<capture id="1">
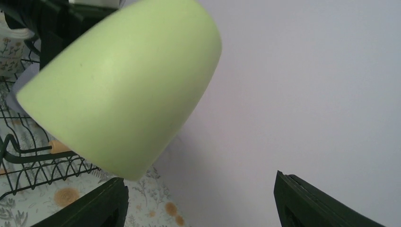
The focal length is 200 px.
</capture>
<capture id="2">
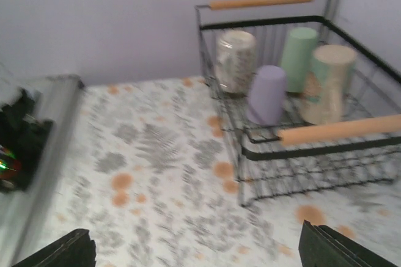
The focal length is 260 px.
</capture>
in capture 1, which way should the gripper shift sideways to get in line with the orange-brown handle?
left
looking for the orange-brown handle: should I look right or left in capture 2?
right
